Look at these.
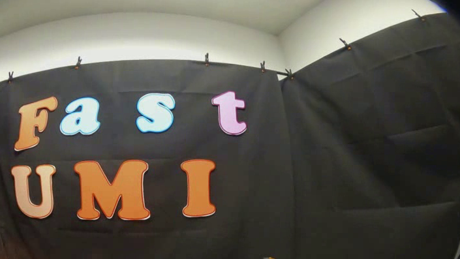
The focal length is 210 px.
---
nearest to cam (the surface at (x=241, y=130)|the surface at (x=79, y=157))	The surface at (x=79, y=157).
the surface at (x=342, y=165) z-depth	97 cm.
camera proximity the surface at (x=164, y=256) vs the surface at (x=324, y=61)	The surface at (x=164, y=256).
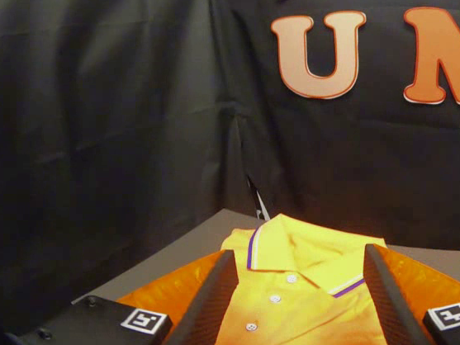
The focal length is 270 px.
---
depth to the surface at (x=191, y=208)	94 cm.
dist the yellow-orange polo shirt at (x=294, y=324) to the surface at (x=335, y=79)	73 cm.
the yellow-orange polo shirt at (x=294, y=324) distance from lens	22 cm.
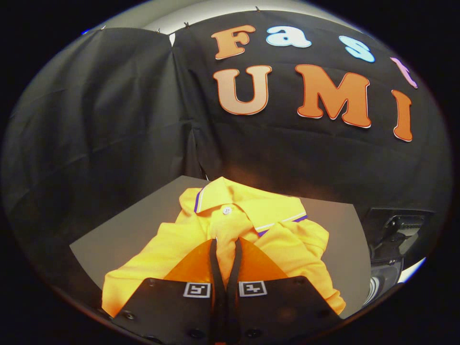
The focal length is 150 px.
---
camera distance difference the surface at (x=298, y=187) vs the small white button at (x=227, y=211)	53 cm.
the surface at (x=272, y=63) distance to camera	53 cm.
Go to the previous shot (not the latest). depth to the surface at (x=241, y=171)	106 cm.
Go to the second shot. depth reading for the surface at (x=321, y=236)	34 cm.
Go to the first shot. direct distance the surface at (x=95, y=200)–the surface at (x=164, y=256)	45 cm.
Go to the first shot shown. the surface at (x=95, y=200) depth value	77 cm.
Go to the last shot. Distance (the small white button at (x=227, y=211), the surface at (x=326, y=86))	72 cm.
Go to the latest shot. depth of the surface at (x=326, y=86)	48 cm.
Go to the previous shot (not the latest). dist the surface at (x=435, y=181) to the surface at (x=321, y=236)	52 cm.
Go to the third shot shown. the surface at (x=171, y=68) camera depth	65 cm.
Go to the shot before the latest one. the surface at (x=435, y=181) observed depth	60 cm.
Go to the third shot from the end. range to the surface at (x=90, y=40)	130 cm.
